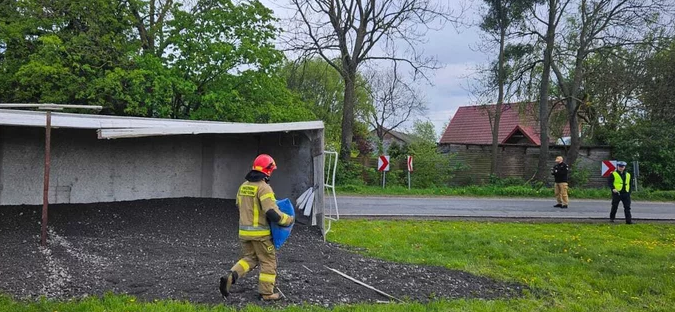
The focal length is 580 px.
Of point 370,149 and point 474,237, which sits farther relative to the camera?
point 370,149

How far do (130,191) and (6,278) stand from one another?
532 centimetres

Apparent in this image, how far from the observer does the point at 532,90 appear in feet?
93.6

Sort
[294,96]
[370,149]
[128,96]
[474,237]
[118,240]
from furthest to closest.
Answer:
[370,149] → [294,96] → [128,96] → [474,237] → [118,240]

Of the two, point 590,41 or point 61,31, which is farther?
point 590,41

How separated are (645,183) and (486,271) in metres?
23.0

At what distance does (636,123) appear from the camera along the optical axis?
29913 mm

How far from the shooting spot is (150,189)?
38.7 feet

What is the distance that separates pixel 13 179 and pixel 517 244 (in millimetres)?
9390

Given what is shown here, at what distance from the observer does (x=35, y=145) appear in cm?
1036

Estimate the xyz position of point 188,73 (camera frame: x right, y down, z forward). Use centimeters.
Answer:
(-509, -281, 1975)

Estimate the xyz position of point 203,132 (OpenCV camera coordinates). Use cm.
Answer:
(-202, -35, 872)

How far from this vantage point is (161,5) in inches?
884

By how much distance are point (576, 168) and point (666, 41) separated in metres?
6.56

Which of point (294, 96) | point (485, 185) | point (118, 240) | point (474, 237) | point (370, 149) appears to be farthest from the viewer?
point (370, 149)

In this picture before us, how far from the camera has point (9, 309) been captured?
524 cm

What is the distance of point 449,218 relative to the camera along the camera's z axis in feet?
50.0

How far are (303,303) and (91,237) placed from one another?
4.43 m

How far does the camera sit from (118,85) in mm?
17959

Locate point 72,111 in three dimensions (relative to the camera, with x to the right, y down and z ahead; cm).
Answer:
(-854, -143, 1844)

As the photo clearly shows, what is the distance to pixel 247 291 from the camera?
261 inches

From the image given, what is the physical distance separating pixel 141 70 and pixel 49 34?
3831 millimetres

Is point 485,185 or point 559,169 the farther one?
point 485,185
